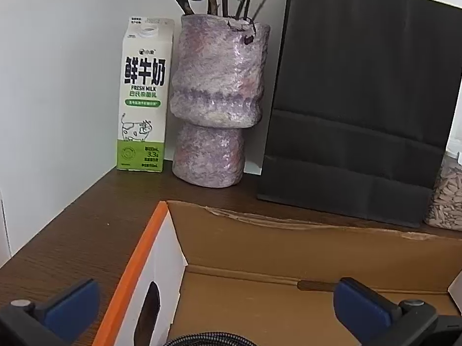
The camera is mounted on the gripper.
required jaw opening for the milk carton at column 147, row 42 (meters):
0.069
the milk carton at column 147, row 42 or the cardboard box at column 254, row 277 in front:
cardboard box
